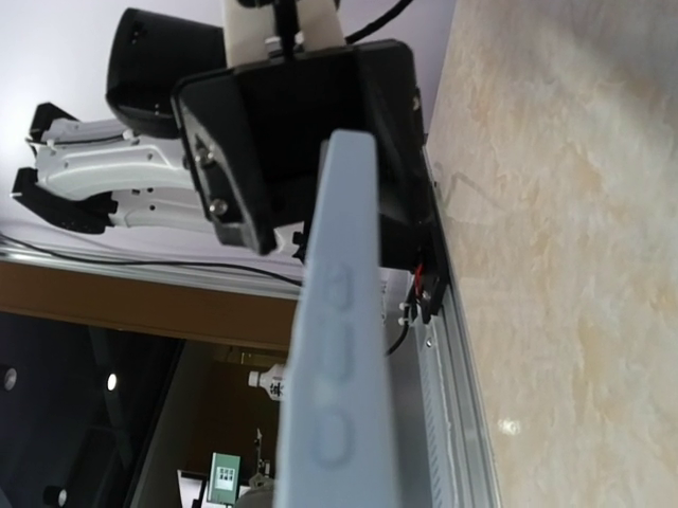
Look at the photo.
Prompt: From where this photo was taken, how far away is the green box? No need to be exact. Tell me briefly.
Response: 347 centimeters, roughly.

